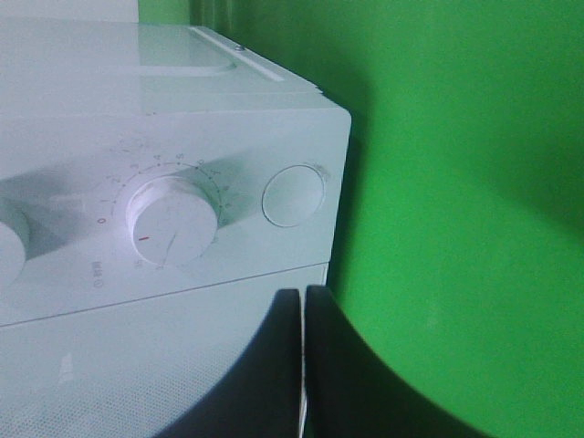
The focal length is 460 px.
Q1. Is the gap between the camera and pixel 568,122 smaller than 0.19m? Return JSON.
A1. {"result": true}

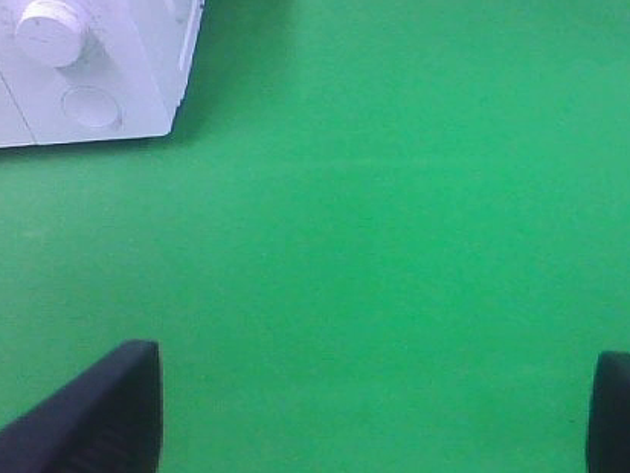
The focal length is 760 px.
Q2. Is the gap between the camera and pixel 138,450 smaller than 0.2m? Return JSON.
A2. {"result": true}

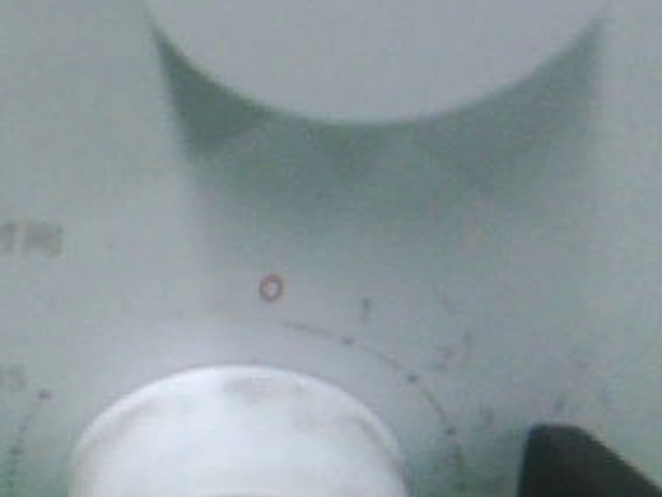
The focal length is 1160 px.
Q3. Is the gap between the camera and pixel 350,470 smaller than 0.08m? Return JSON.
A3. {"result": false}

